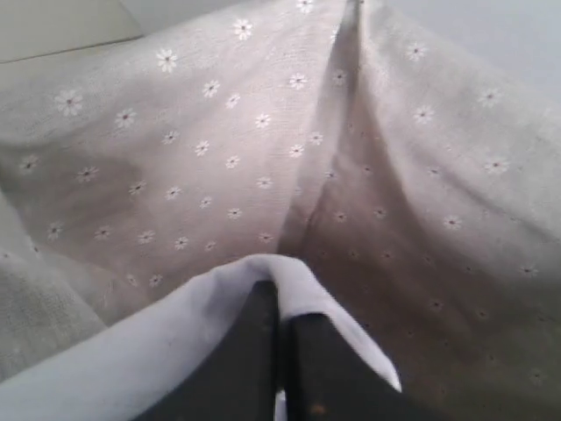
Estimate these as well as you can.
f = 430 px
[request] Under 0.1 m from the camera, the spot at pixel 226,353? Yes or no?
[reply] yes
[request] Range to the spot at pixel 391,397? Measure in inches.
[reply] 2.6 in
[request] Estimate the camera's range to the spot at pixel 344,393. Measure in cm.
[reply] 6.8 cm
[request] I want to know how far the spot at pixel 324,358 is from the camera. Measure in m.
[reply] 0.079 m
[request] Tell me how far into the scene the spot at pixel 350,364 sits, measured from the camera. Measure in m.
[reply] 0.077 m
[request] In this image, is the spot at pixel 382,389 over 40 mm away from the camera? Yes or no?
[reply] yes
